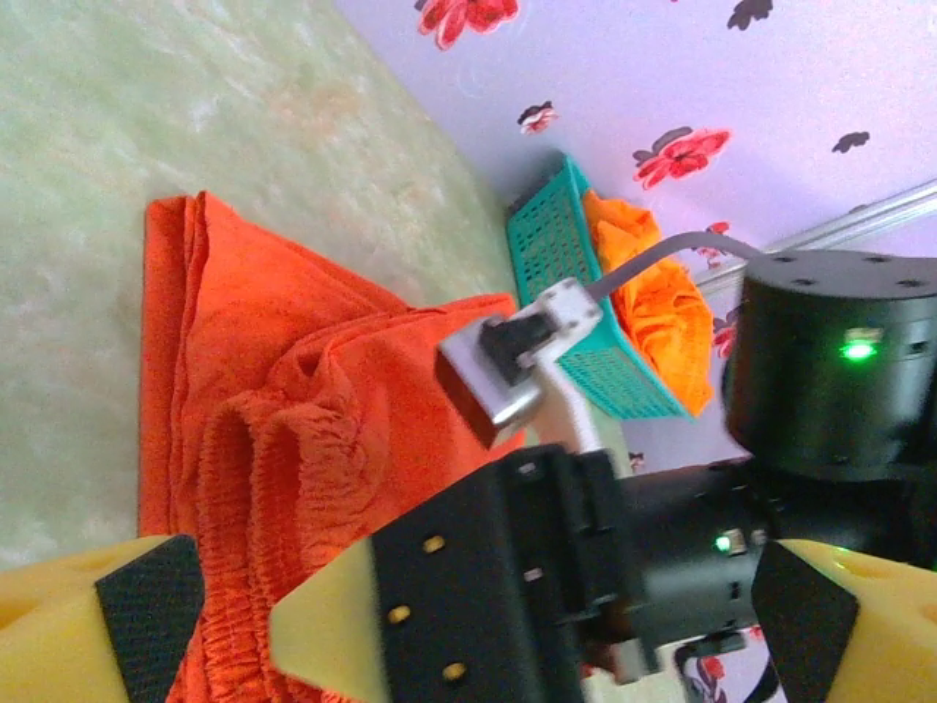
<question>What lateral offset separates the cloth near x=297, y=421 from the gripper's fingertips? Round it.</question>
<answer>3 inches left</answer>
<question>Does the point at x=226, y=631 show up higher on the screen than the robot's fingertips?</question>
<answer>no</answer>
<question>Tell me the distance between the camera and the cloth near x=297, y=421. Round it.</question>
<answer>9 inches</answer>
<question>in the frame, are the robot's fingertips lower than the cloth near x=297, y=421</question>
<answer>yes</answer>
